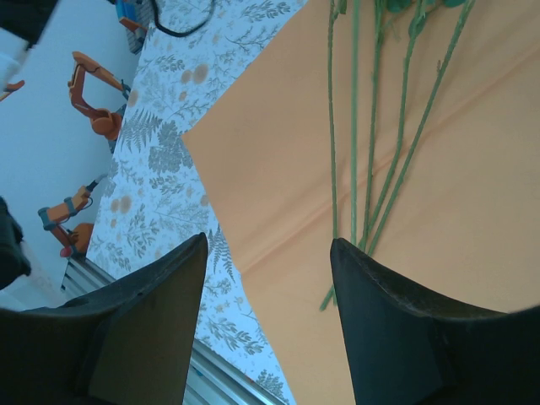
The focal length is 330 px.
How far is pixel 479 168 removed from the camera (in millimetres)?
329

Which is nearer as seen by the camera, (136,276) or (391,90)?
(136,276)

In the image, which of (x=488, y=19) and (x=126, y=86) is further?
(x=126, y=86)

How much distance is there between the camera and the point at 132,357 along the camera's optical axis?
0.236 ft

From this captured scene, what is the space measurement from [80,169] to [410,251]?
0.733 m

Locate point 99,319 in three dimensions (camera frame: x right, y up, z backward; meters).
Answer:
(-0.031, -0.021, -0.059)

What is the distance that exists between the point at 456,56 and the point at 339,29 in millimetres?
161

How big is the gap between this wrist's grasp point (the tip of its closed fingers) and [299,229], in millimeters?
292

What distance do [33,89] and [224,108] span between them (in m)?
0.420

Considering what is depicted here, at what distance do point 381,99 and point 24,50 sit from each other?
13.72 inches

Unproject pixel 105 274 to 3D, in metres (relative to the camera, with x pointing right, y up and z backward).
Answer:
(-0.347, -0.154, -0.691)

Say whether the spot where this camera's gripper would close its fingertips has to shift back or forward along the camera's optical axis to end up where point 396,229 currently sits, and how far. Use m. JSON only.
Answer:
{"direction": "forward", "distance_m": 0.217}

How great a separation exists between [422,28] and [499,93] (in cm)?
11.9

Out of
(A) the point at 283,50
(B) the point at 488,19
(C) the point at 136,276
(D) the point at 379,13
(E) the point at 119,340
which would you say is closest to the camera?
(E) the point at 119,340

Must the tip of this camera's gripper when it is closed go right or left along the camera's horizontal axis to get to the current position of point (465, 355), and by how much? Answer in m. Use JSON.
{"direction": "right", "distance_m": 0.032}

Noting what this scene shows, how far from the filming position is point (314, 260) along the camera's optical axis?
0.418 metres

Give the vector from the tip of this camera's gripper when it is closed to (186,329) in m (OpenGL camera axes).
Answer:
(-0.028, -0.025, 0.035)

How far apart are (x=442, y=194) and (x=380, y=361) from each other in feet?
1.007

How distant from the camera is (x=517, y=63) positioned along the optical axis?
12.73 inches

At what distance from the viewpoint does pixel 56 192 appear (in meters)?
0.736

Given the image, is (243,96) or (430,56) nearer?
(430,56)

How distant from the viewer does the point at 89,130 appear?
76.1cm

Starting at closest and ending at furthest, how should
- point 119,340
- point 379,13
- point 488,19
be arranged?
point 119,340
point 488,19
point 379,13

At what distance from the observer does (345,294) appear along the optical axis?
0.120 metres

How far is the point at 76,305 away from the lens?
72mm

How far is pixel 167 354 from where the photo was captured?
94mm

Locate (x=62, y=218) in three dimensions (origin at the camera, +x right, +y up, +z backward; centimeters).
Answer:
(-48.4, -3.9, -76.0)
